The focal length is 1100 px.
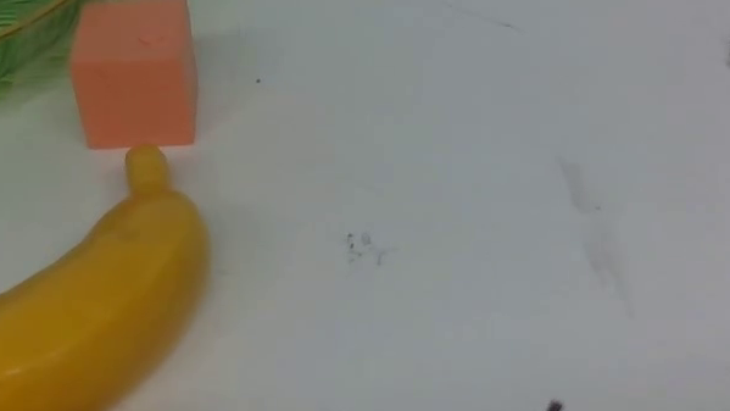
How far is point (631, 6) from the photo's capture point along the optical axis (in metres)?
0.421

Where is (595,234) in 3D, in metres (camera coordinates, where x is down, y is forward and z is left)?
(0.009, 0.329, -0.066)

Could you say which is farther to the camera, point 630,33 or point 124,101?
point 630,33

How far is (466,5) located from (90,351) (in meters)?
0.224

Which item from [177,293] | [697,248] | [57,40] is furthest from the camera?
[57,40]

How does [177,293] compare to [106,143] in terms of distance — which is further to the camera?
[106,143]

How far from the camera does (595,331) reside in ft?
0.988

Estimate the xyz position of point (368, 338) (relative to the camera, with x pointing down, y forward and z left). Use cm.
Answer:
(3.6, 29.7, -0.1)

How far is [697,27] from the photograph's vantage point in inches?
16.16

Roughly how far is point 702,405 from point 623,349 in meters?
0.024

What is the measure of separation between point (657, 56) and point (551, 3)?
0.047 m

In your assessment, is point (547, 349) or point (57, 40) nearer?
point (547, 349)

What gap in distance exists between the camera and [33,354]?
0.819 feet

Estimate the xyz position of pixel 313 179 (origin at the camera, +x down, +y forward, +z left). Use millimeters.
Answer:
(-8, 346, 16)

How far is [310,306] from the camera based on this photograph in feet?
1.003

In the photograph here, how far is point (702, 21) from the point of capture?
16.27 inches

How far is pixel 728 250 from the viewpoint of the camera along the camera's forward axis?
1.065ft

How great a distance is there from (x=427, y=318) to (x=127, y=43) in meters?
0.129

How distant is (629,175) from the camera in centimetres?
34.9

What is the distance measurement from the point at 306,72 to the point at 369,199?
0.231 ft

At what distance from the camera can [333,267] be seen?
31.7 centimetres

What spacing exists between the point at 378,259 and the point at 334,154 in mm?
50

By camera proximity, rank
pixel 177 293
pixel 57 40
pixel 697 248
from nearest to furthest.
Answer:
pixel 177 293 < pixel 697 248 < pixel 57 40
